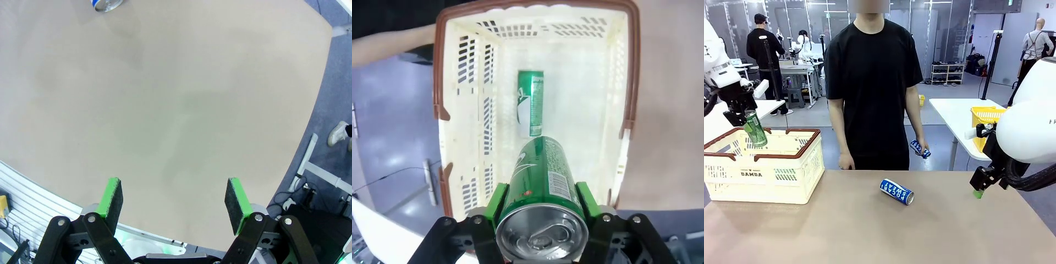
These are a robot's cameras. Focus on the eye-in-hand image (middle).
- How much more distant than the held can at 542,182 is pixel 574,87 in millimetres?
- about 270 mm
- How much more distant than pixel 642,21 is pixel 410,120 in millimetres?
- about 1258 mm
- How much more distant than pixel 624,166 is pixel 689,132 in millimetres?
- about 127 mm
